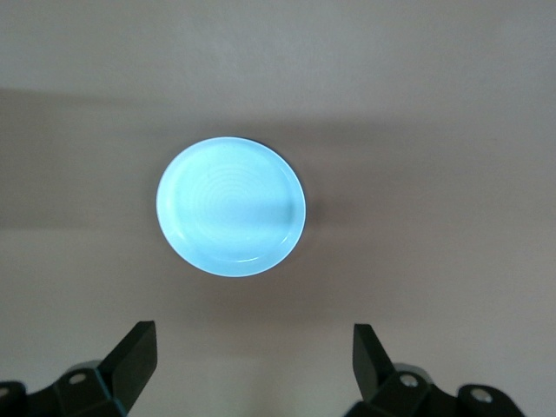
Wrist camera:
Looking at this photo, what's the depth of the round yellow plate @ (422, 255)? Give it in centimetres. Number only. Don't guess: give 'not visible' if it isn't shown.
not visible
